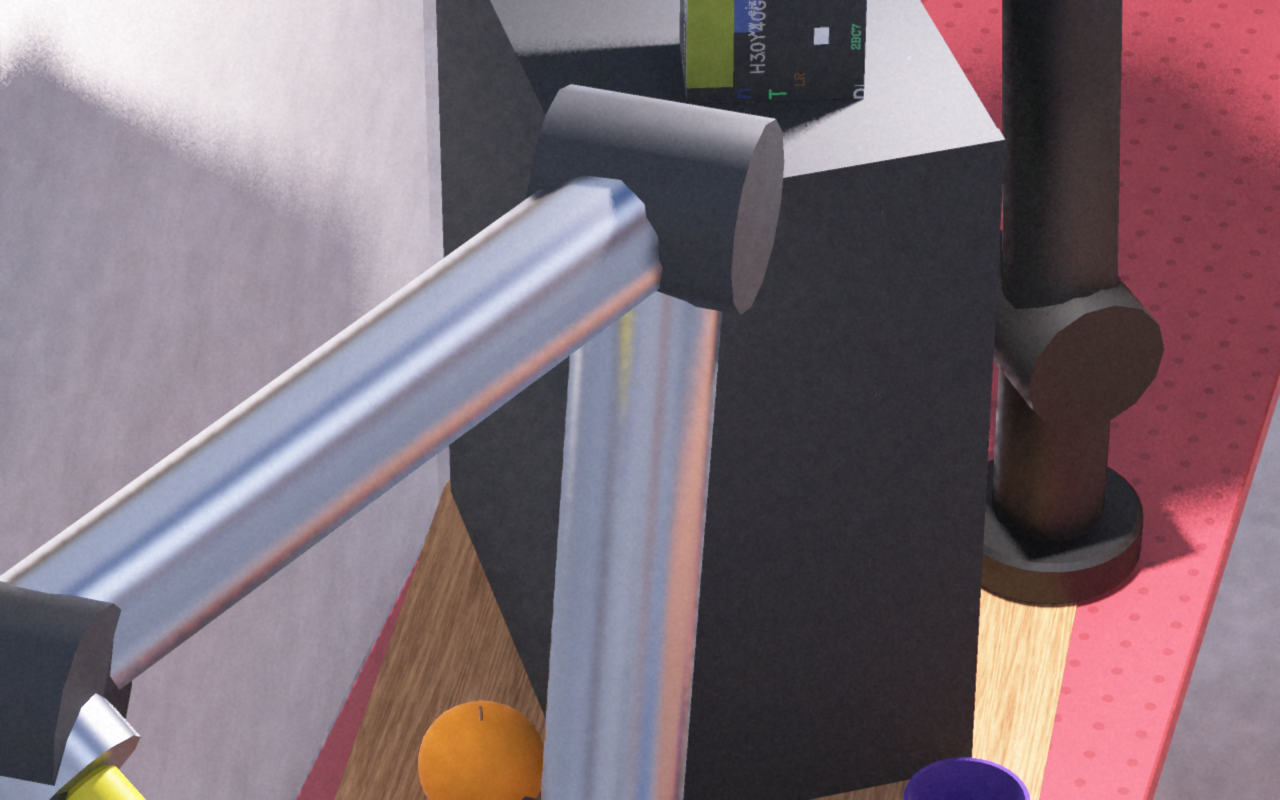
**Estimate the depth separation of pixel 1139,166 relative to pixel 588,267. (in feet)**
Just about 3.4 feet.

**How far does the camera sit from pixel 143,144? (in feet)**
12.2 feet, roughly.

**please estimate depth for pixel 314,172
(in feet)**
About 13.5 feet.

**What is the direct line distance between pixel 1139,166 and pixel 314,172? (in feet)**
I get 2.3 feet.

